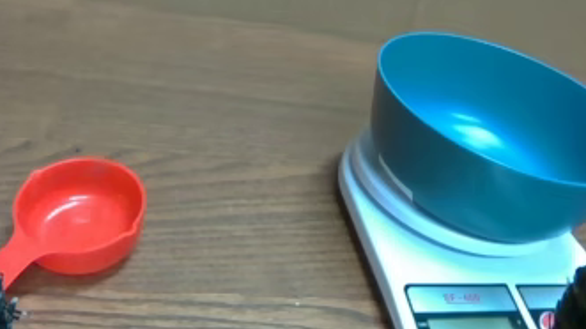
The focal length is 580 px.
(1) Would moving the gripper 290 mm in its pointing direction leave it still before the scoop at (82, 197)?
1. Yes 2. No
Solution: 2. No
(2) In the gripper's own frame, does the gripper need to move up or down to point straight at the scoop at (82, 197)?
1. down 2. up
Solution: 1. down
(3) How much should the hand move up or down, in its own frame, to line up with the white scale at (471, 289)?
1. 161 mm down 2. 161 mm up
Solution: 1. 161 mm down
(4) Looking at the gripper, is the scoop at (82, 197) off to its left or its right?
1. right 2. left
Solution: 2. left
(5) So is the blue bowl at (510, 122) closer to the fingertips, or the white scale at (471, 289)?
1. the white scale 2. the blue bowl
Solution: 1. the white scale
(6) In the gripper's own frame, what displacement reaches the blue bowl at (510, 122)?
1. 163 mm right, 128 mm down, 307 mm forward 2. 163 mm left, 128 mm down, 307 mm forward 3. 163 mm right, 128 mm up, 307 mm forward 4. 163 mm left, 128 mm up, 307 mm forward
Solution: 1. 163 mm right, 128 mm down, 307 mm forward
